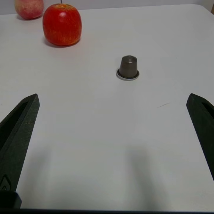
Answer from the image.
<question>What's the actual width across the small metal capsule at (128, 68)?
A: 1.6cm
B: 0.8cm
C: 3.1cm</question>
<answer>C: 3.1cm</answer>
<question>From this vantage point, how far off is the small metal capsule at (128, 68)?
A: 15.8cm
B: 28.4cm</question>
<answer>B: 28.4cm</answer>
